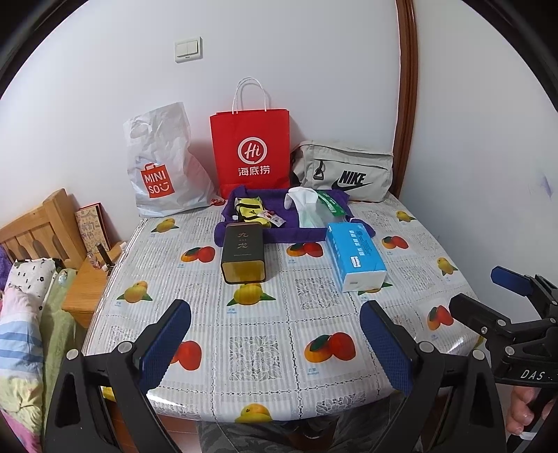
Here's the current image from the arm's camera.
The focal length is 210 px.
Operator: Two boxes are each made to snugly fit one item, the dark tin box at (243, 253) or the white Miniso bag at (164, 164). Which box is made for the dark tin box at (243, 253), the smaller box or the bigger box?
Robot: the smaller box
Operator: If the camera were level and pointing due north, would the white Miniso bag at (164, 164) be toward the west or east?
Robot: west
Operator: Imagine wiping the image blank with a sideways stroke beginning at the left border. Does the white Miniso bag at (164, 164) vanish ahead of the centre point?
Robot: yes
